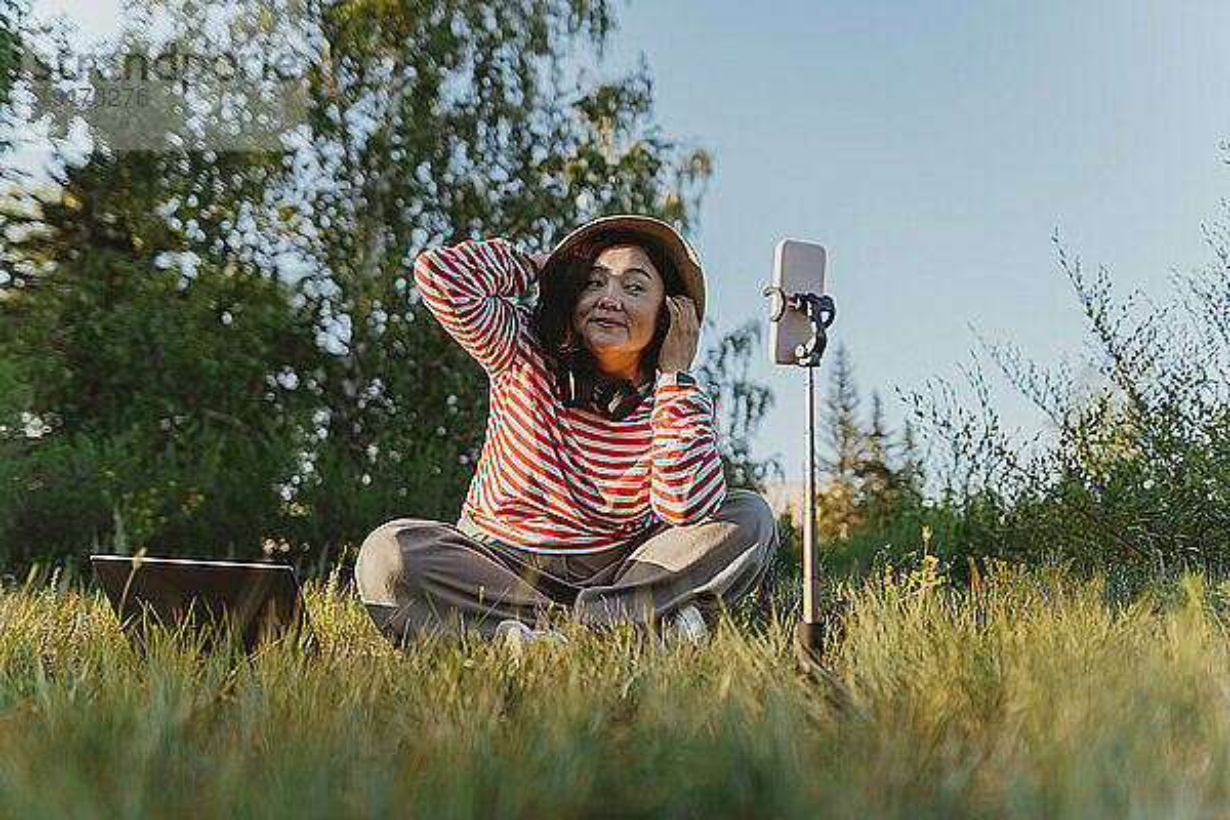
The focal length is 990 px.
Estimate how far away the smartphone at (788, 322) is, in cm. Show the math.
Edge pixels: (802, 241), (792, 364)
Actual size parallel to the image plane ≈ 27.3 cm
Size in the image = √((802 - 792)² + (364 - 241)²) = 123 px
Depth = focal length · actual size / size in the image = 990 · 27.3 / 123 = 219.7 cm
